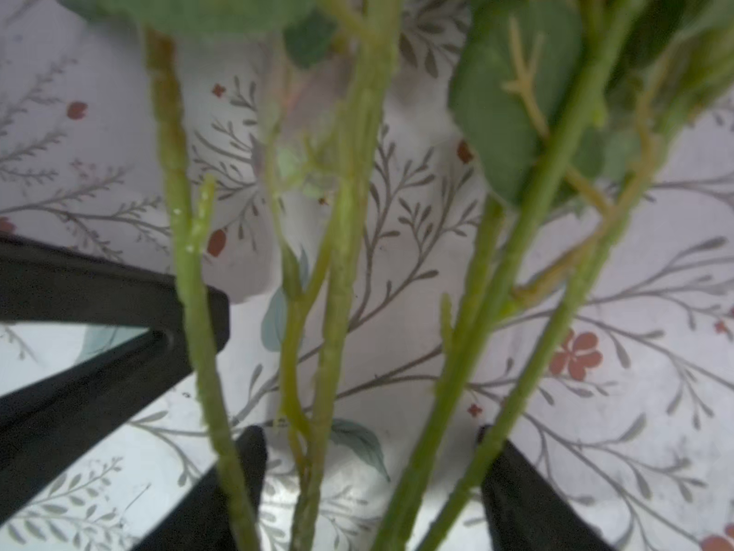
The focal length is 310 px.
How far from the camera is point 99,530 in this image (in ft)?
0.359

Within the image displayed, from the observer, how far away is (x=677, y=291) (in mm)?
92

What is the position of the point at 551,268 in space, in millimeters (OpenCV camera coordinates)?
(57, -2, 94)

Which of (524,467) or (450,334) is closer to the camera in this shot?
(524,467)

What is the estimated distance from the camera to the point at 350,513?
0.338 ft

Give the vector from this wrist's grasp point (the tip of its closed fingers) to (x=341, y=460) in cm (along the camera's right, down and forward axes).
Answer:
(-1.0, 0.8, 0.6)

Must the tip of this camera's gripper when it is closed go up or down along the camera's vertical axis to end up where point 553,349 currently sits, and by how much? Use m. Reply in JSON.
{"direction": "up", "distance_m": 0.028}

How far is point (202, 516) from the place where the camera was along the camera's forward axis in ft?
0.210

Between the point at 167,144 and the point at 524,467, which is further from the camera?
the point at 167,144

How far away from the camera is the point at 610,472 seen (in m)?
0.096

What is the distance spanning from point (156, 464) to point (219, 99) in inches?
4.55

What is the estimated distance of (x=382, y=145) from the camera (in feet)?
0.317

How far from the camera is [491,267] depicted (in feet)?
0.310

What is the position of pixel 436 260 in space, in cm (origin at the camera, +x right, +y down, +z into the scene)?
(2.2, -0.5, 9.7)

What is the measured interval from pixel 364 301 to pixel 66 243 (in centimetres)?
10.2

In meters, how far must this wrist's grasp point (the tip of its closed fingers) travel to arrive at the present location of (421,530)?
0.033

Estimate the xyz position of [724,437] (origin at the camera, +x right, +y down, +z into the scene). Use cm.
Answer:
(10.9, 4.6, 9.3)

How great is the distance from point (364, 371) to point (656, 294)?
92mm

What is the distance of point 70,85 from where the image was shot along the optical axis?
10.2 centimetres

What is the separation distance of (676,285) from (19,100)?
0.218 metres

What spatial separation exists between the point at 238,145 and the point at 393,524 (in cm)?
12.4

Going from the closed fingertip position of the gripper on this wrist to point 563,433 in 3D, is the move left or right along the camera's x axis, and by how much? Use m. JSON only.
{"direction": "right", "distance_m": 0.059}

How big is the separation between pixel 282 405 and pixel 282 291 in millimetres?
35

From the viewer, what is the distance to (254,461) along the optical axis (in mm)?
89
